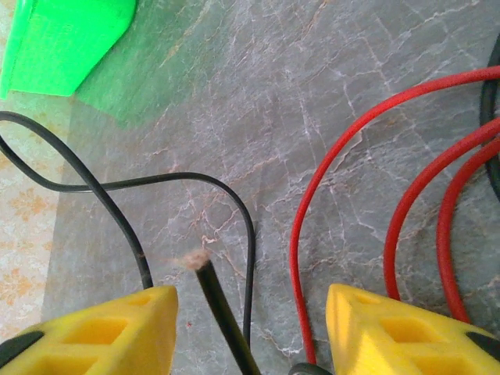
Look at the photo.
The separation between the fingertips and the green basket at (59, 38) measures 0.370 m.
